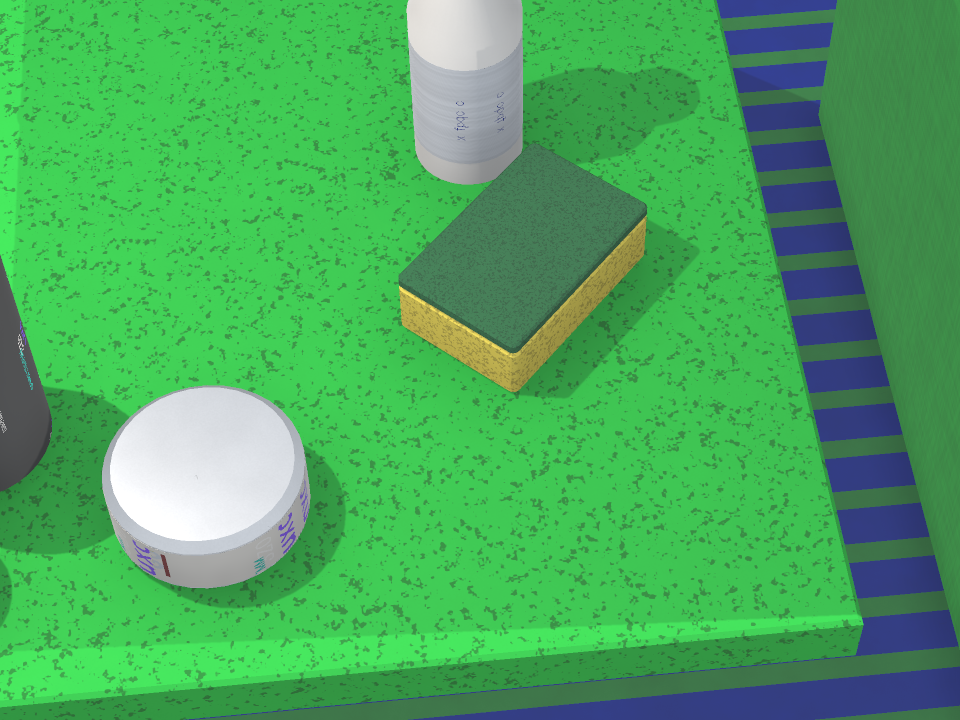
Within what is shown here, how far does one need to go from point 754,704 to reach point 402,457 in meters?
0.779

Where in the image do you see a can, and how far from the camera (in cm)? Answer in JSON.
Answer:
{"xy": [207, 486], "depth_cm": 86.4}

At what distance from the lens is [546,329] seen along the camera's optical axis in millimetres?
922

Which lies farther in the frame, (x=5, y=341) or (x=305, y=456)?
(x=305, y=456)

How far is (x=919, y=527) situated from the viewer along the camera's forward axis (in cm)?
170.9

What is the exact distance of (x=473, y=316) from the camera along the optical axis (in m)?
0.913

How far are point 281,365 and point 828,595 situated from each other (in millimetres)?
264

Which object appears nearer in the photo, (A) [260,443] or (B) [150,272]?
(A) [260,443]

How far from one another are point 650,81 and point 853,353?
81.8 cm

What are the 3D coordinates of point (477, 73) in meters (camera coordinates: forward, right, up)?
(0.946, -0.001, 0.130)

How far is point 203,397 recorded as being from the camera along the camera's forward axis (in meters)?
0.891

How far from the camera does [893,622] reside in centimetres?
165.8

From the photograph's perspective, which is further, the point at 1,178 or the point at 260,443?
the point at 1,178

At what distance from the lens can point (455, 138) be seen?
0.981 metres

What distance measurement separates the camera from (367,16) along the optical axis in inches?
42.34

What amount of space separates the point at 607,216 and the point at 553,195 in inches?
1.08

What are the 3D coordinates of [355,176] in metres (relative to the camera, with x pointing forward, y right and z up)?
(1.011, -0.060, 0.089)

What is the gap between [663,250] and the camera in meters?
0.980
